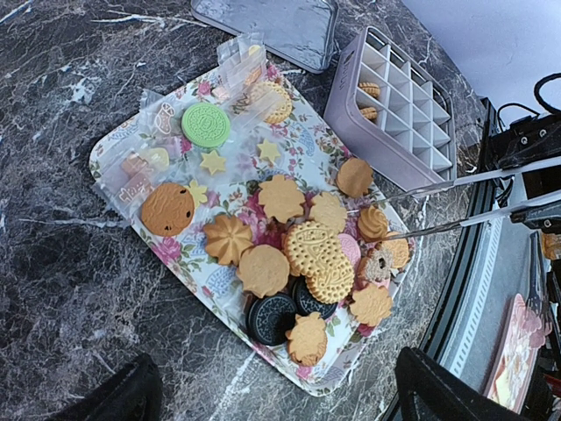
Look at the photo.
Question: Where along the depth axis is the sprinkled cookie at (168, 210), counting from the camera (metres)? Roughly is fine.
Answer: 0.22m.

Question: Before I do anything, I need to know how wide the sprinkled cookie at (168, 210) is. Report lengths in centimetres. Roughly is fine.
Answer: 4cm.

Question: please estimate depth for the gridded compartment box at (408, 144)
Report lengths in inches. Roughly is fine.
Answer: 12in.

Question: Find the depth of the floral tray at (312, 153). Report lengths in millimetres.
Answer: 307mm.

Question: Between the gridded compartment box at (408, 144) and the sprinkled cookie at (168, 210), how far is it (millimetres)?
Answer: 263mm.

